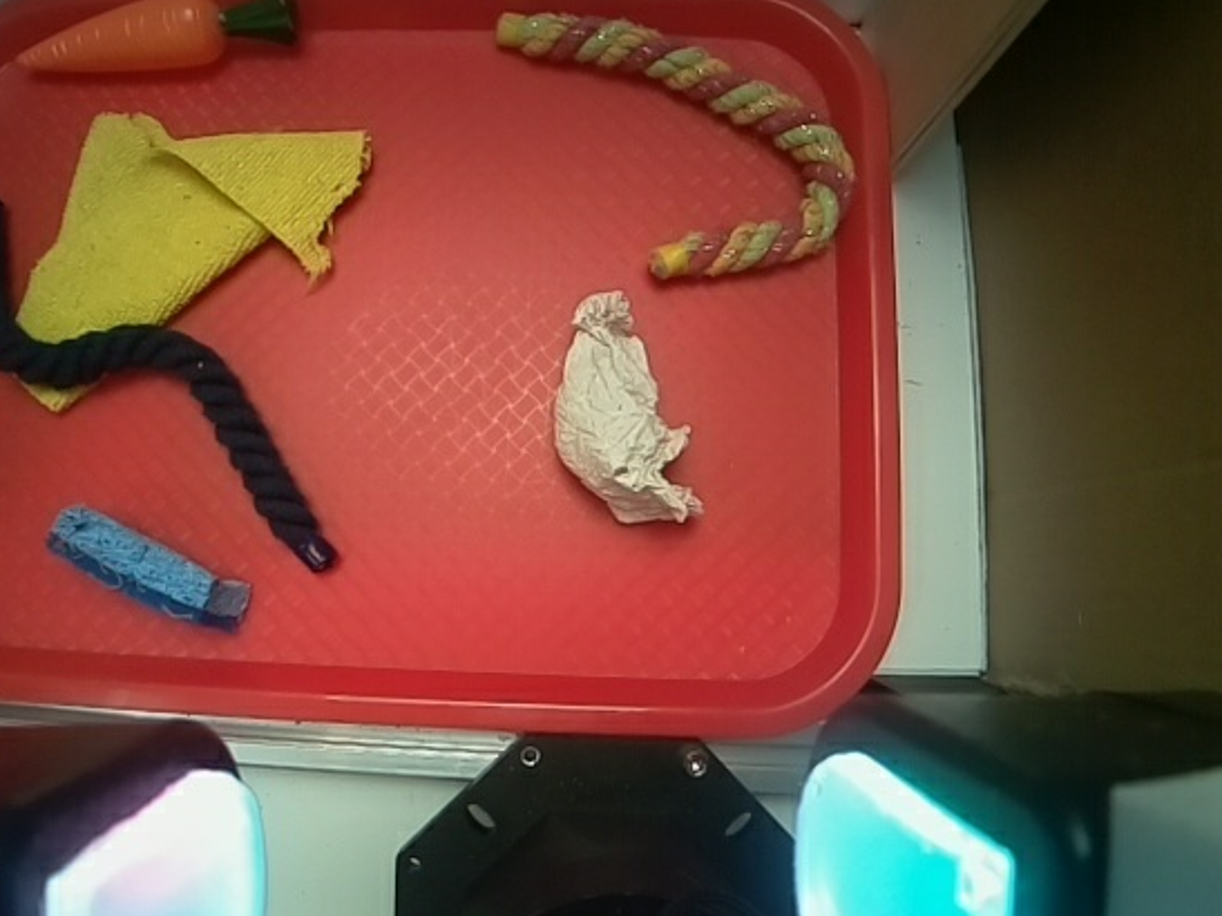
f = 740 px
> Do you know how wide the sponge seen at (146, 566) is? I need it in cm. Just the number.
2.1
> How long is the sponge seen at (146, 566)? I need it in cm. Just the number.
7.5
> Tell me the distance from the viewpoint to the carrot seen at (141, 30). I need it in cm. Just the number.
28.4
